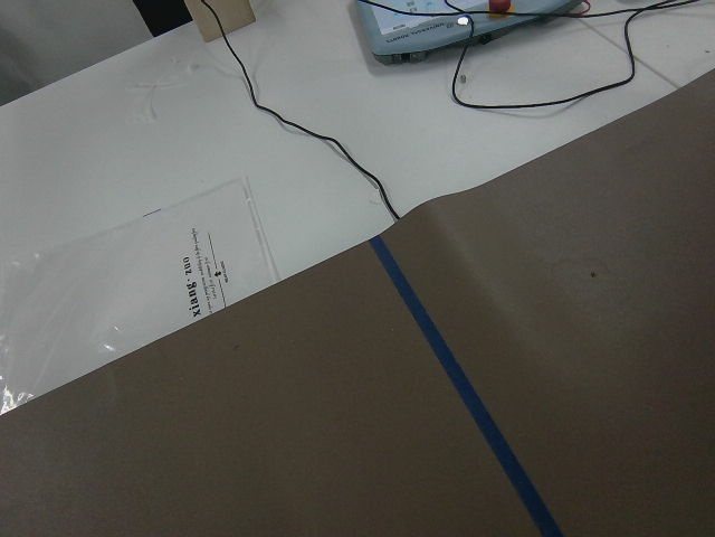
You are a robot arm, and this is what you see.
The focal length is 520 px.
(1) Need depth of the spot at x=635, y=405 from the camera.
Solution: 12.3 inches
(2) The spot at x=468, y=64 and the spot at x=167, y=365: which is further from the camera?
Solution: the spot at x=468, y=64
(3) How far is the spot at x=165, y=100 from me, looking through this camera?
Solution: 30.9 inches
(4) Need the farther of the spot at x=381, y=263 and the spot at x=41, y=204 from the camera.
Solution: the spot at x=41, y=204
